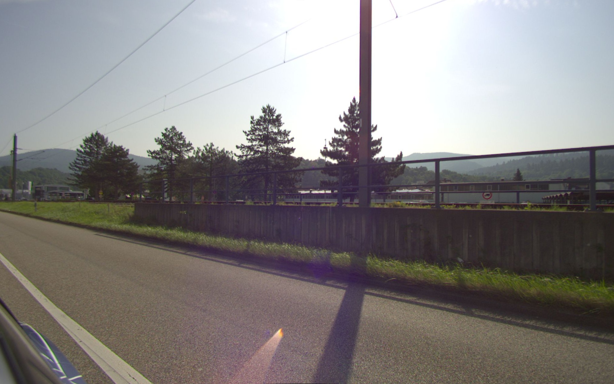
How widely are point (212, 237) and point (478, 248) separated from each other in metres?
7.26

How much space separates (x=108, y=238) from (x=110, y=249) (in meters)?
3.23

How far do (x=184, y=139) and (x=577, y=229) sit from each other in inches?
2111

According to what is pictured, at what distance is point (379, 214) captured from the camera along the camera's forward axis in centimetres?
712

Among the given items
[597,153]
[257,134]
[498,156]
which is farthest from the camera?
[257,134]

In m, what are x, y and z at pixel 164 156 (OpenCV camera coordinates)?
(-21.87, -5.34, 50.84)

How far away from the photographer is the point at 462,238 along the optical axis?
19.6ft

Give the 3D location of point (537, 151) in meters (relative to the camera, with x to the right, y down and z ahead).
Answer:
(3.96, -0.64, 5.38)

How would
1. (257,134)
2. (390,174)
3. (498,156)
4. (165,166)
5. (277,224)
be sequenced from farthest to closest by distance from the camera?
(165,166) > (257,134) > (390,174) > (277,224) > (498,156)

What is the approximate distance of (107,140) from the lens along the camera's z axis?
250 ft

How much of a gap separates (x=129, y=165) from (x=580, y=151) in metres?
74.8

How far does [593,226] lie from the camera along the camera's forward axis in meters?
4.80

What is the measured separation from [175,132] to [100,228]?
40.4 metres

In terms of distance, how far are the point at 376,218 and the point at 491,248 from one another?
2260 millimetres

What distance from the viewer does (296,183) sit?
118ft

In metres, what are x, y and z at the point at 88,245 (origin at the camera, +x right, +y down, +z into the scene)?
(-6.96, 1.74, 10.40)

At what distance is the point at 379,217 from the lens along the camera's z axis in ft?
23.3

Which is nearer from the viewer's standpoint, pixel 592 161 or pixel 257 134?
pixel 592 161

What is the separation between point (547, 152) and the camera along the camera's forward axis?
17.5ft

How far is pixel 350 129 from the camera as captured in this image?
2939 cm

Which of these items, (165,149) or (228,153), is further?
(165,149)

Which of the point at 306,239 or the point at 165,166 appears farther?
the point at 165,166

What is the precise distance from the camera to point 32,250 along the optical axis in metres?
9.44
